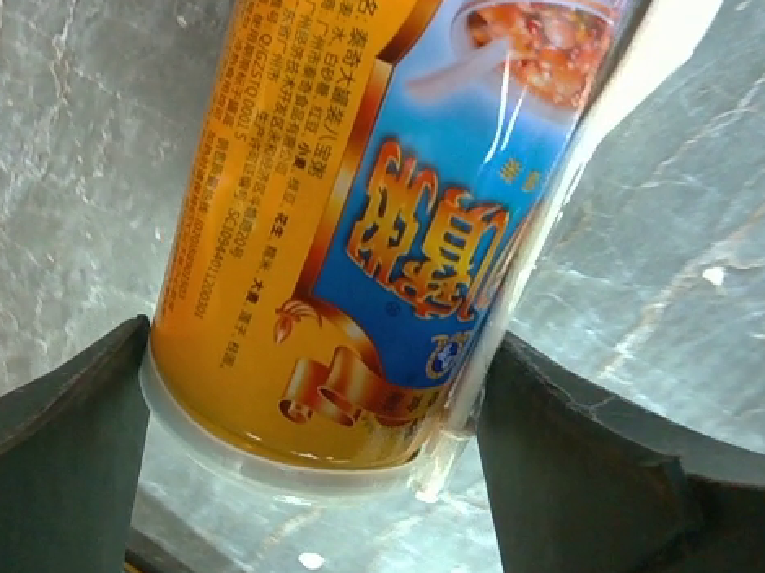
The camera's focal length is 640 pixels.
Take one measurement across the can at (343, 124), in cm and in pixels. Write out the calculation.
True size ~ 5.6 cm
Endpoints: (218, 70), (533, 207)
Size in pixels = sqrt((533 - 218)**2 + (207 - 70)**2) = 344 px
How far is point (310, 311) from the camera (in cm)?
10.5
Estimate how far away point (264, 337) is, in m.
0.108
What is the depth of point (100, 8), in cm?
15.5
